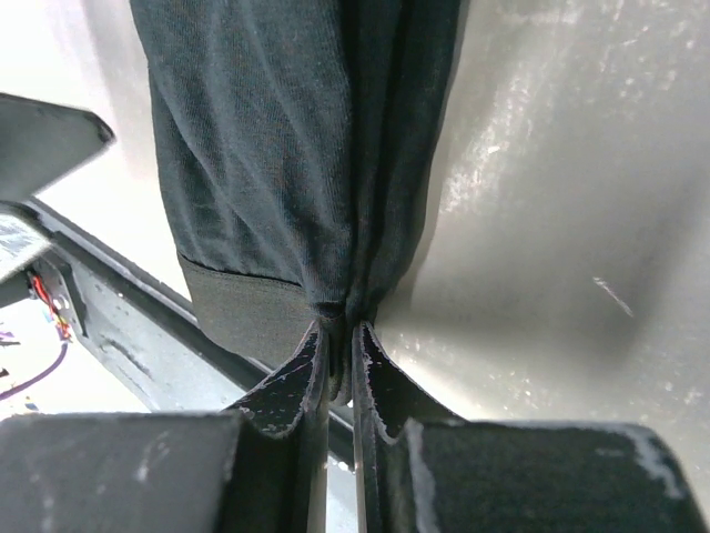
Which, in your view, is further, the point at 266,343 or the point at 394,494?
the point at 266,343

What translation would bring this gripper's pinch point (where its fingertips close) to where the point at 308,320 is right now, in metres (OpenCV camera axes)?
(-0.013, -0.002, 0.006)

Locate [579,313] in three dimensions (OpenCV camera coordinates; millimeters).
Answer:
(54, 10, 104)

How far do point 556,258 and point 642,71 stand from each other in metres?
0.041

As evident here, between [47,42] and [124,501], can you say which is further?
[47,42]

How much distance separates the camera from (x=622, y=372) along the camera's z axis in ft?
0.338

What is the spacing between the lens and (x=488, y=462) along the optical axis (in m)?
0.032

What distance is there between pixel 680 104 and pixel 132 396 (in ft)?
1.373

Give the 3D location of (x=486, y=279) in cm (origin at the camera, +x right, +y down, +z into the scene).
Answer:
(3.5, 0.2, 11.6)

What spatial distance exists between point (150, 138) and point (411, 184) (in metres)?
0.140

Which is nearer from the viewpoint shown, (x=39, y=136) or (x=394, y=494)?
(x=394, y=494)

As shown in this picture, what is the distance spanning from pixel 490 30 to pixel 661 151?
4.2cm

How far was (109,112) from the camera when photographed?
0.209 metres

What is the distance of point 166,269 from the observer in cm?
24.0

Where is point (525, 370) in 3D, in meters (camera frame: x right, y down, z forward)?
(0.047, 0.028, 0.120)

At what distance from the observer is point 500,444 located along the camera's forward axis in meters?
0.033

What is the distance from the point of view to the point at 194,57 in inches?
5.18

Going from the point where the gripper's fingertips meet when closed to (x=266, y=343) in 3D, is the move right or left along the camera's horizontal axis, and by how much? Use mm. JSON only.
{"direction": "left", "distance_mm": 33}

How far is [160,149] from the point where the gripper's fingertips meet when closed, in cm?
9.8

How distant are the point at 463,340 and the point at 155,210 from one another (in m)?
0.169

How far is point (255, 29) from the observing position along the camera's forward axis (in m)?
0.105

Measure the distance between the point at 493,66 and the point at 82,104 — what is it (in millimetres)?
219

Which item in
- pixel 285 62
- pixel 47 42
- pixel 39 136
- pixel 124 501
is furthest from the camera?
pixel 47 42

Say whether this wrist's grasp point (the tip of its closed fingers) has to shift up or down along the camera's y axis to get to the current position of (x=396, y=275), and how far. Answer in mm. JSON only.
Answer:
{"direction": "up", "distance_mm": 18}

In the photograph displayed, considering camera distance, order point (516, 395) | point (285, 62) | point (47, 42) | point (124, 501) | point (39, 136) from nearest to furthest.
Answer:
point (124, 501)
point (285, 62)
point (516, 395)
point (39, 136)
point (47, 42)

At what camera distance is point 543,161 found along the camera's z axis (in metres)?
0.095

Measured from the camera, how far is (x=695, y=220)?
0.082 meters
